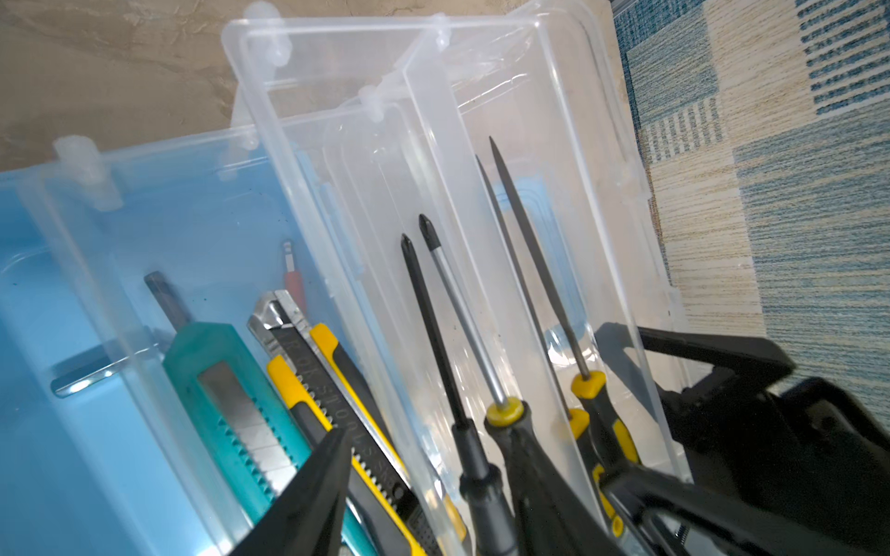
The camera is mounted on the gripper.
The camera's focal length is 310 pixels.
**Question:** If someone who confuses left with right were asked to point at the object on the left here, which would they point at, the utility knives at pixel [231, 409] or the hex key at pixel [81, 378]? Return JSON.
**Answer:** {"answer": "the utility knives"}

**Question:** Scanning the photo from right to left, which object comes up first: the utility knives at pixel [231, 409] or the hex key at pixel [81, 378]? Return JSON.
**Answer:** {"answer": "the utility knives"}

